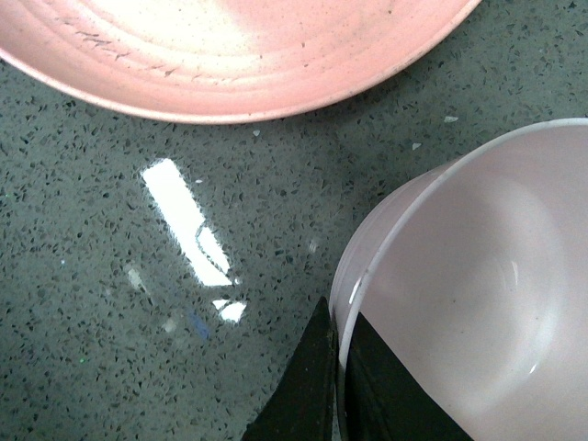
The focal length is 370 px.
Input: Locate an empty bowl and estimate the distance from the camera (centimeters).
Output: (478, 304), 14.1 cm
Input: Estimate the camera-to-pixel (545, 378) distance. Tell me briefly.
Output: The camera is separated from pixel (545, 378) by 13.4 cm.
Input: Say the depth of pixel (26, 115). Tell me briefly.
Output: Seen from the camera, pixel (26, 115) lies at a depth of 14.9 cm.
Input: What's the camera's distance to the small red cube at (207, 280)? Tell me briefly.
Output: I'd need a view that shows the small red cube, and this one doesn't.
